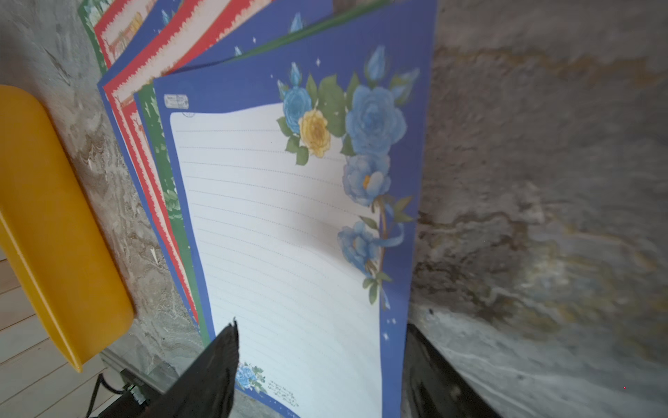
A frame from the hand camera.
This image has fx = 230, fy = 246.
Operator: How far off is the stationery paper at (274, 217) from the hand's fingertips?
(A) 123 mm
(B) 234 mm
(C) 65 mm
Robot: C
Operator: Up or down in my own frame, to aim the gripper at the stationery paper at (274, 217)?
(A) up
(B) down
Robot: A
